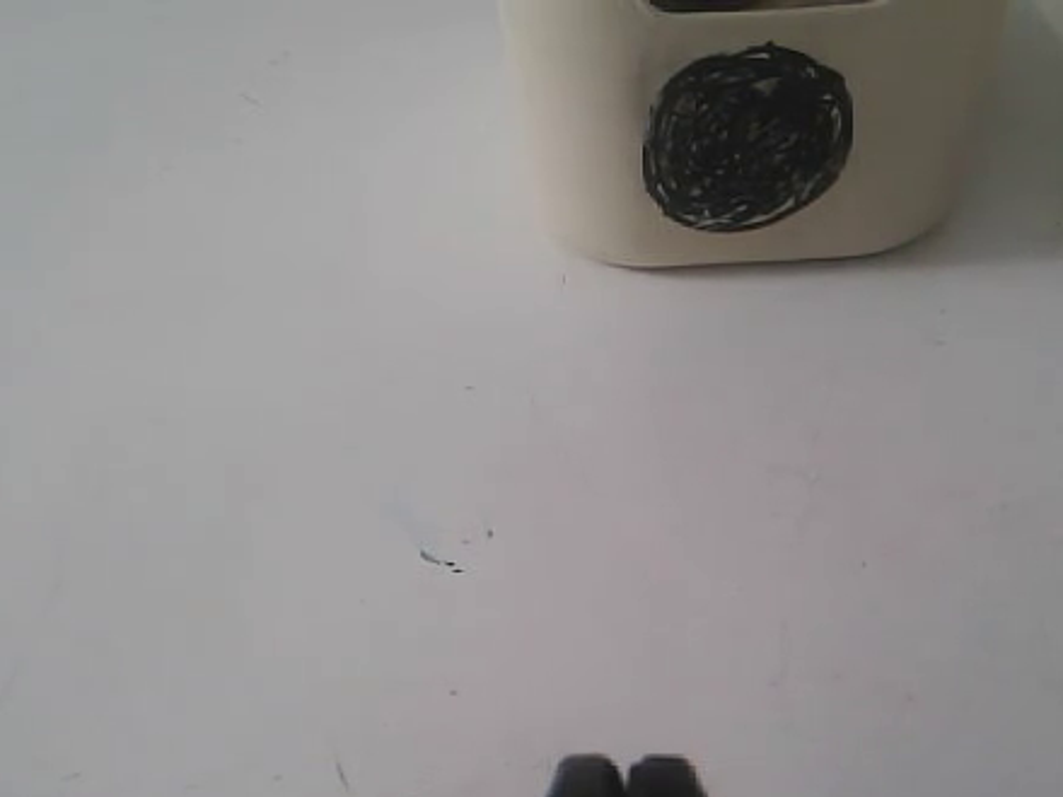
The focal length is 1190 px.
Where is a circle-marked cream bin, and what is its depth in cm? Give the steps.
Position in the image: (759, 134)
Endpoints: (527, 132), (969, 132)
Size in pixels = 969 - 527 = 442 px
Physical size ≈ 14.9 cm
Distance from the camera = focal length · physical size / size in pixels = 1190 · 14.9 / 442 = 40.1 cm
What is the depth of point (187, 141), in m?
0.520
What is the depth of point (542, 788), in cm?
26.8
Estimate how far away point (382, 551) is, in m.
0.327
